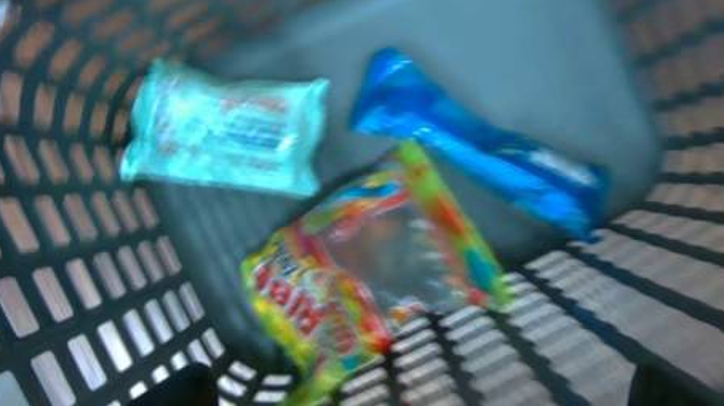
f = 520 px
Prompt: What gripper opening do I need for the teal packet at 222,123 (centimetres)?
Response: 7.2 cm.

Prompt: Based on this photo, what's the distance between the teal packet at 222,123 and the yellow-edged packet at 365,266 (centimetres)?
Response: 13.4 cm.

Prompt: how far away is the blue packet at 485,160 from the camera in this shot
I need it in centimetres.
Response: 35.9 cm.

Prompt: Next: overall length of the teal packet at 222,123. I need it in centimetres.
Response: 12.5 cm.

